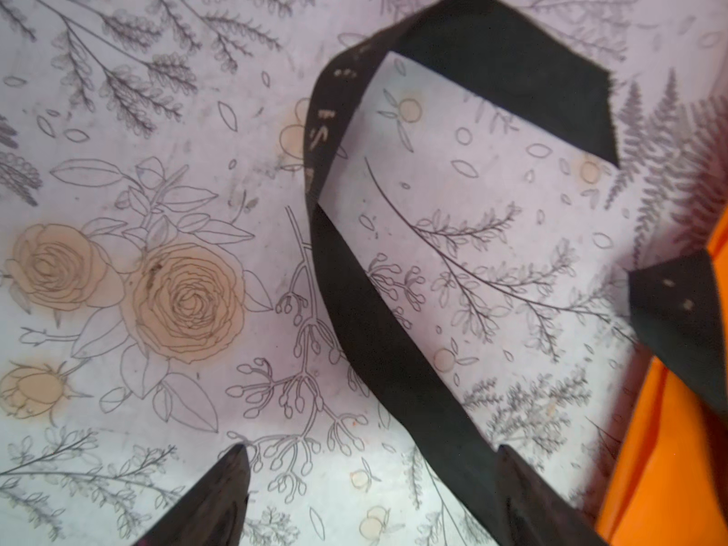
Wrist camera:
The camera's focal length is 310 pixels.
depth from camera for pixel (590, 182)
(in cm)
12.5cm or so.
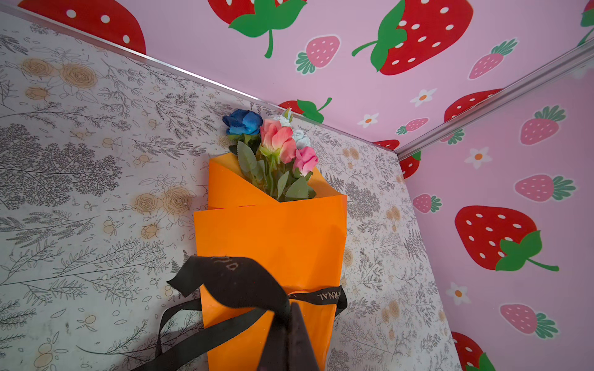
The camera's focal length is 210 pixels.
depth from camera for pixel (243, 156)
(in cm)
38.5cm or so.
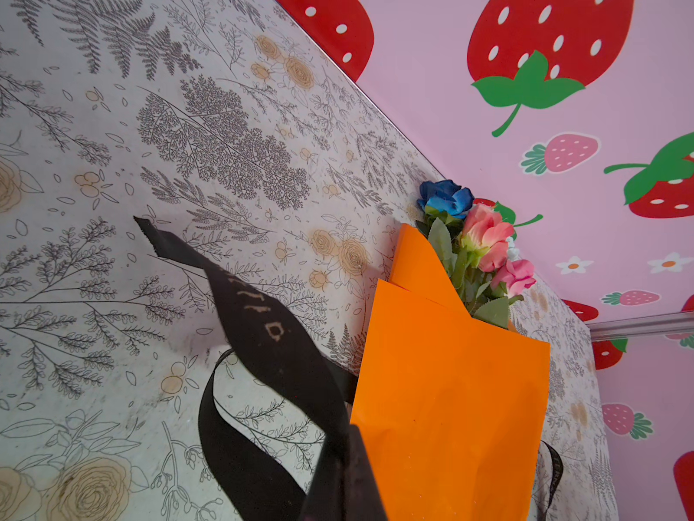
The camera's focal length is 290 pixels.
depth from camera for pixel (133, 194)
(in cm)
21.8cm or so.
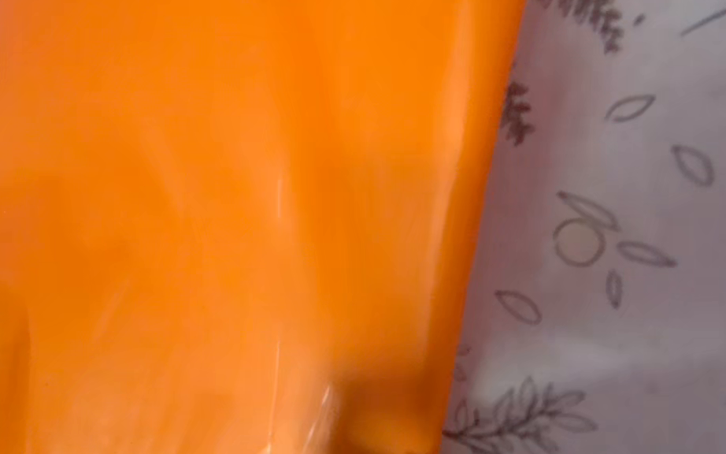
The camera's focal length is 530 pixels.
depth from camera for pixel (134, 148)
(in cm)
12.3cm or so.
